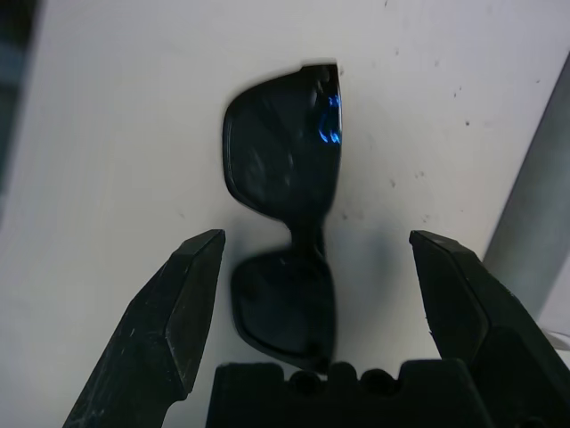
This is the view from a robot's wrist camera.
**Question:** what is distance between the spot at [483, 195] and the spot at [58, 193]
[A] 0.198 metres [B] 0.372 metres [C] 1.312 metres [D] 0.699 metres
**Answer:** A

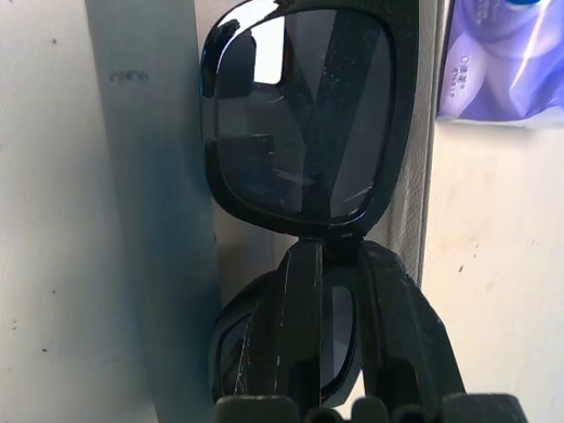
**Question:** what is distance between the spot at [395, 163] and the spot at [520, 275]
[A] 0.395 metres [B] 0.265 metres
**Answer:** B

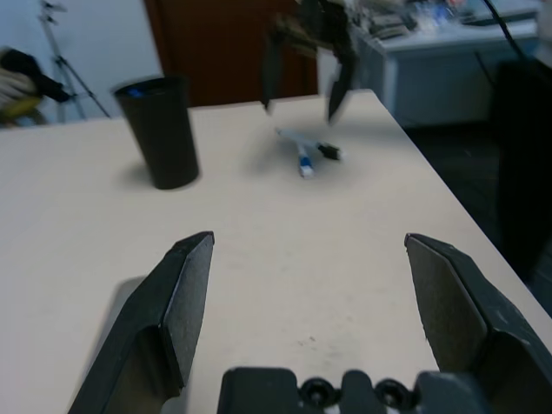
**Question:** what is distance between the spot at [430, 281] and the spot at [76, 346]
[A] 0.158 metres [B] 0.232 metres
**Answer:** B

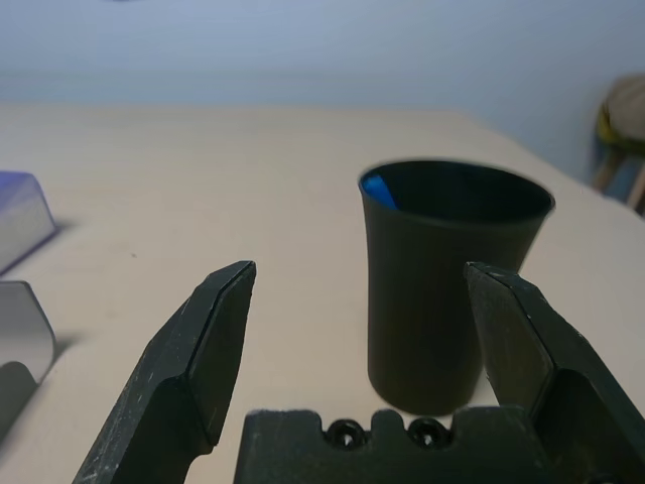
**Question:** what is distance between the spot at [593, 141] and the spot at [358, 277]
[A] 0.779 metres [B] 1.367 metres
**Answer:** B

